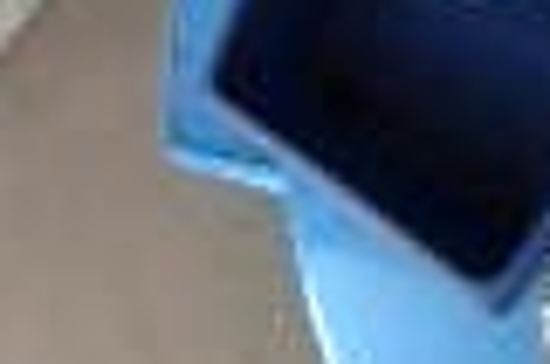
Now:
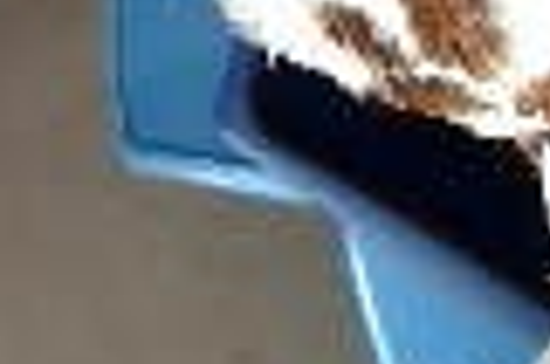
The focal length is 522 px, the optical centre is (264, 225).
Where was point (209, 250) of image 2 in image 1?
[232, 254]
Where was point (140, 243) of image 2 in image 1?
[173, 243]
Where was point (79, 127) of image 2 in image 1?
[133, 135]
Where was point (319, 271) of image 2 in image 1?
hidden
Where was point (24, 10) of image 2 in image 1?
[97, 27]
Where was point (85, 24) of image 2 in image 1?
[150, 45]
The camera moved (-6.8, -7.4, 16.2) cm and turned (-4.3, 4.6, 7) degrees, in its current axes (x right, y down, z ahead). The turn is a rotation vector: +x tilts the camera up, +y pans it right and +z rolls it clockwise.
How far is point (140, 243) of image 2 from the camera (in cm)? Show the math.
Same point in image 1: (173, 243)
Lens distortion: small
Without the rotation = (173, 243) rotated by (4.3, -4.6, -7) degrees = (130, 218)
Shift in y = 218 − 243 = -25 px
Pixels from centre = 218 − 225 = -7 px
Depth = (focal length × move down − pixels from centre × move ahead) / shift = (522 × (-7.4) − (-7) × 16.2) / (-25) = (-3862.8 − (-113.4)) / (-25) = -3749.4 / (-25) = 150.0 cm
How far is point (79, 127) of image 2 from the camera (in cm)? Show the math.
Same point in image 1: (133, 135)
Lens distortion: too large to triangulate
Estimated depth ≈ 155.0 cm
